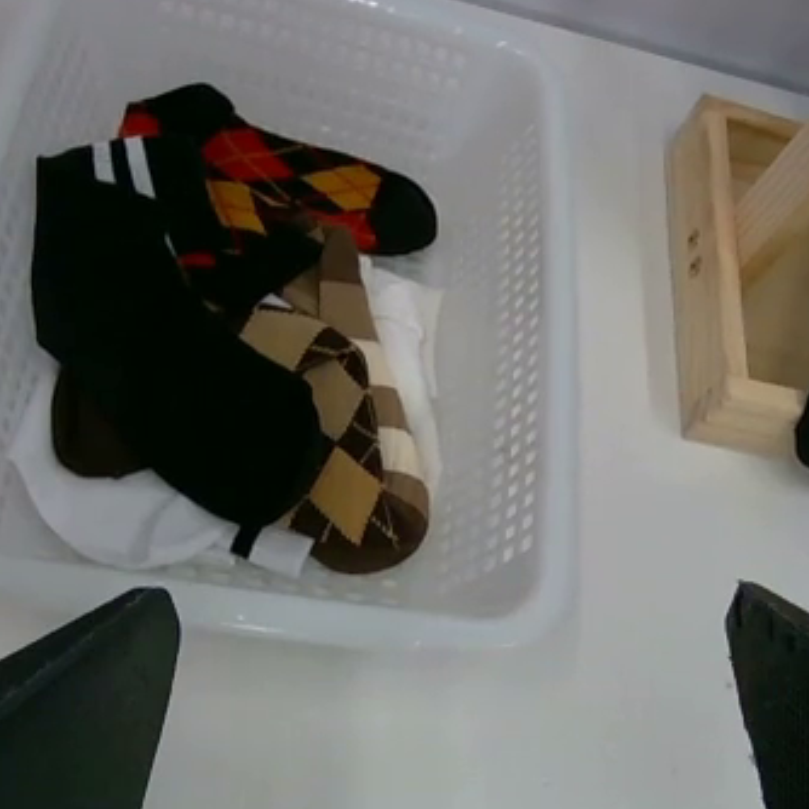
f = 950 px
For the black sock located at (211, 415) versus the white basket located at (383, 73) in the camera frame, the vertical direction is down.
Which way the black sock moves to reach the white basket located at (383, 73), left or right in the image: right.
